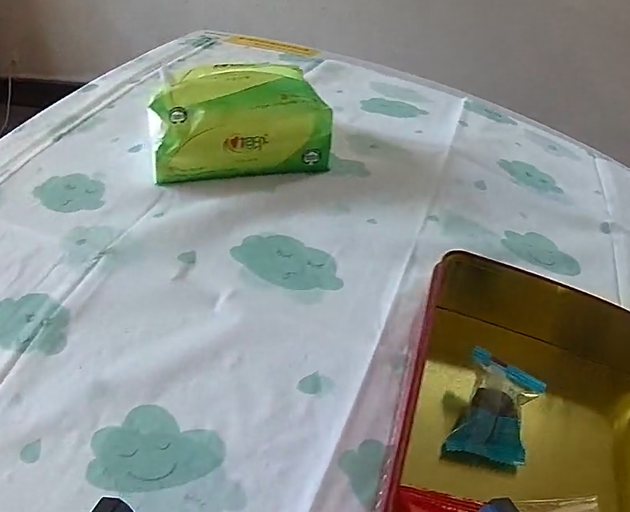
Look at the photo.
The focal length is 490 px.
In this image, the spot at (273, 103) is behind the spot at (116, 428) by roughly 14 cm.
Of the spot at (624, 283) and the spot at (240, 475), the camera is farther from the spot at (624, 283).
From the spot at (566, 55) to the spot at (624, 283) it is 89 cm.
